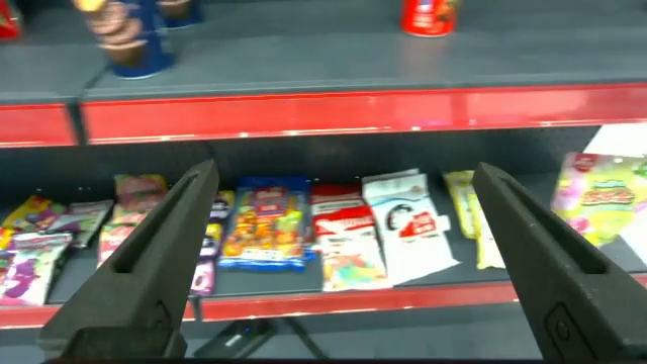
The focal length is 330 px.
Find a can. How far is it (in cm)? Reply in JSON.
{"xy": [428, 14], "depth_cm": 40.2}
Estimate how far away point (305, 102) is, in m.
0.321
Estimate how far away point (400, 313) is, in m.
0.987
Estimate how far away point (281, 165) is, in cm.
77.4
